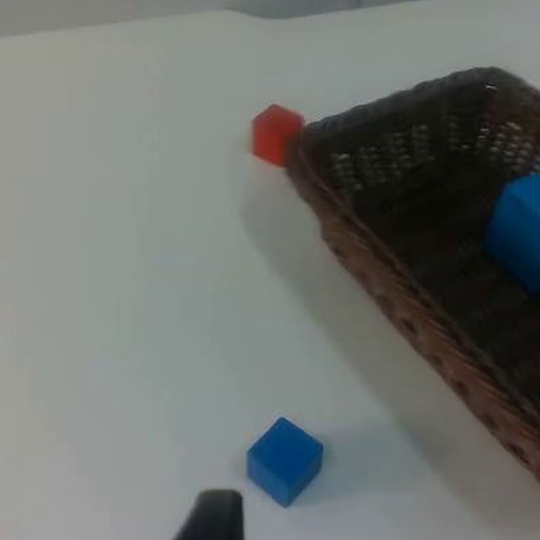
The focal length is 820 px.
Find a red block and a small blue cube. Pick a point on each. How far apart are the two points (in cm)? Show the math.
Red block: at (278, 124), depth ≈ 58.7 cm
Small blue cube: at (283, 461), depth ≈ 42.0 cm
Offset across the image ≈ 21.0 cm
Depth offset = 58.7 − 42.0 = 16.7 cm
Straight-line distance = √(offset across the image² + depth offset²) = √(21.0² + 16.7²) = 26.8 cm
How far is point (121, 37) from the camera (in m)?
0.707
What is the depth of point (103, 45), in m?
0.698
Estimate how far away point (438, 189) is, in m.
0.576
